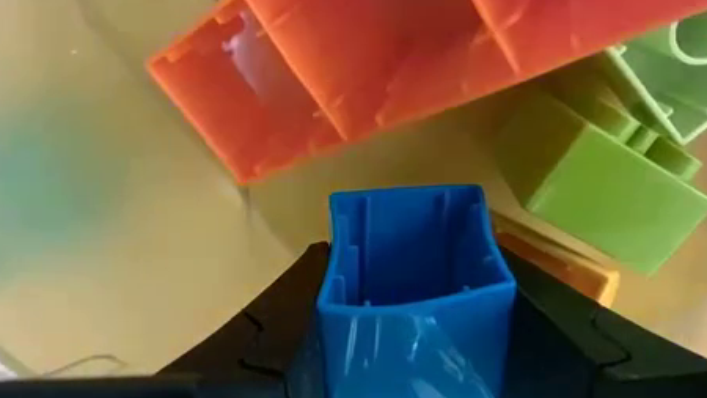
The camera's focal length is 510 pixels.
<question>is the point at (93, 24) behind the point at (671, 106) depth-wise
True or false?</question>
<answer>true</answer>
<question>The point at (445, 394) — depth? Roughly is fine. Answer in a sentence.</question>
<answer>It's roughly 8 cm from the lens.</answer>
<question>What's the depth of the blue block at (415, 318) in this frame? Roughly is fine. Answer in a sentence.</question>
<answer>The depth is 8 cm.</answer>
